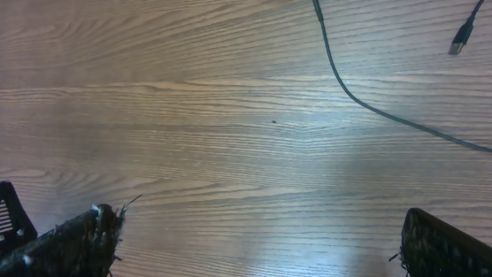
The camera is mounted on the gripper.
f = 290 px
* **the small USB plug @ (460, 39) depth value:** 362 mm
* **the small USB plug @ (460, 39) in-plane TCP correction:** right 247 mm and up 10 mm
